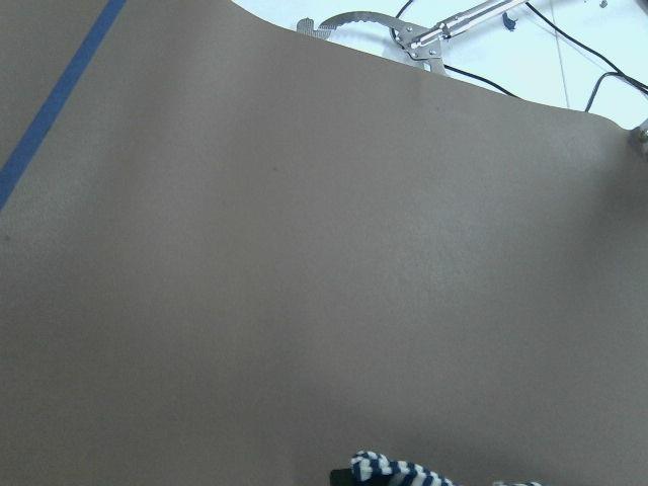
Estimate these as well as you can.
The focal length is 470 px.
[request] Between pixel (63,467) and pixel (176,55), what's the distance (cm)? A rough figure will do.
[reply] 23
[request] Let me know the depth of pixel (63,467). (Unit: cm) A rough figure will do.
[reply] 18
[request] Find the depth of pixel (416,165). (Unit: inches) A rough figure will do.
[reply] 11
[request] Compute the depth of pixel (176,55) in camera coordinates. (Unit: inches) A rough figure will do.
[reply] 11
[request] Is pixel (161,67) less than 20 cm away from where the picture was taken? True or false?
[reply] False
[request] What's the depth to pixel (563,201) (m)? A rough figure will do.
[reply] 0.30
